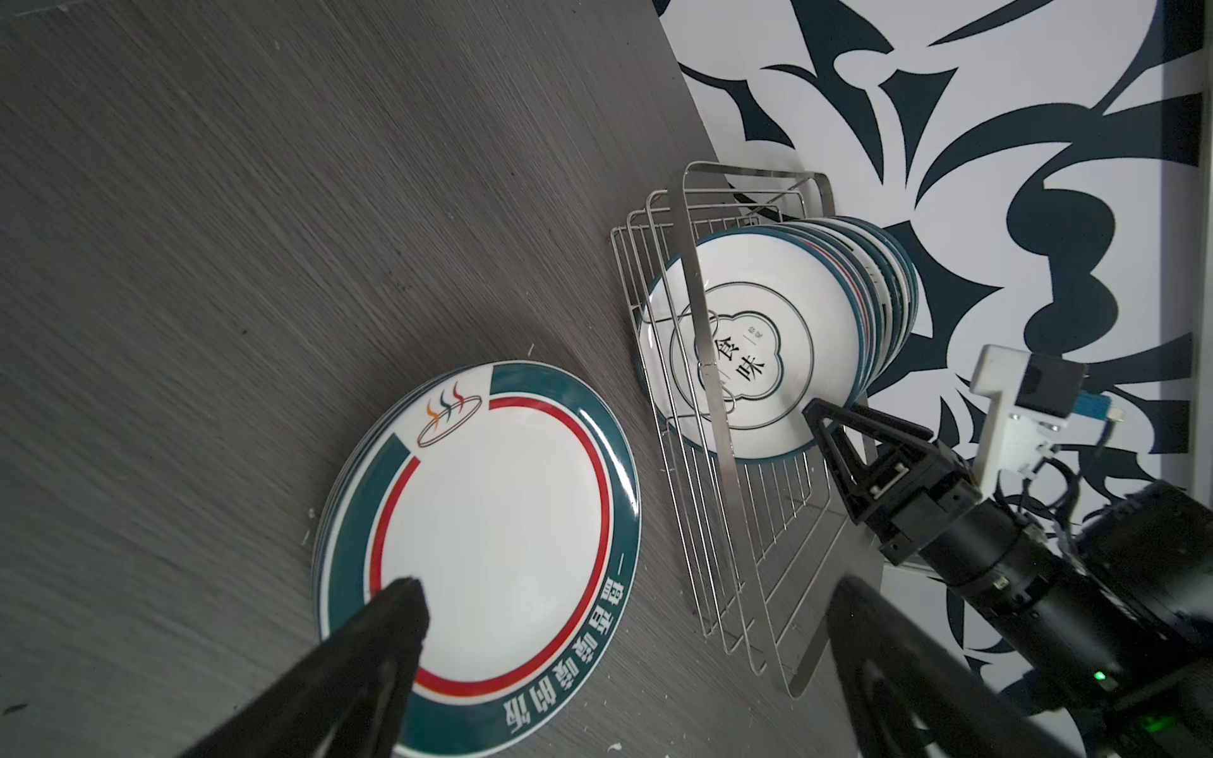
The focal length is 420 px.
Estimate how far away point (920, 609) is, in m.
0.85
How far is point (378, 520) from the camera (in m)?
0.21
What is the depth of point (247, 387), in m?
0.21
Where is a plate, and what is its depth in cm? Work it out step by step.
Location: (486, 498)
Edges: (391, 410), (575, 691)
Span in pixels = sqrt((575 - 391)^2 + (691 - 410)^2) = 336 px
Actual span ≈ 20.0 cm
Distance from the camera = focal length * actual span / span in pixels = 420 * 20.0 / 336 = 25.0 cm
